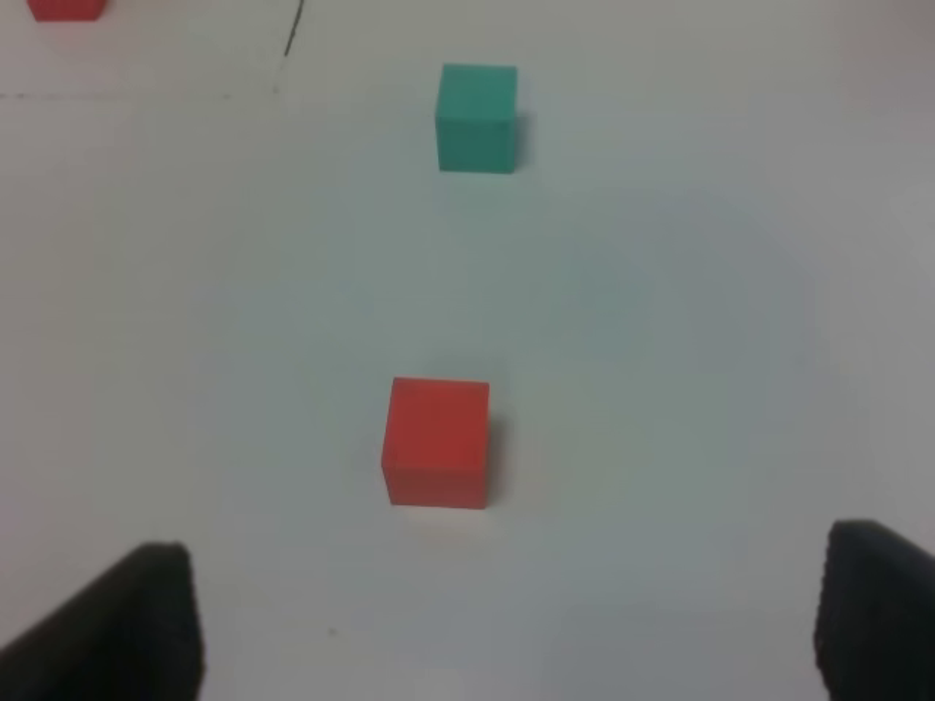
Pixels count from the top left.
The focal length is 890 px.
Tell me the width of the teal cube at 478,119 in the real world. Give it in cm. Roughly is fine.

4 cm

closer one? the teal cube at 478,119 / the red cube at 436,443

the red cube

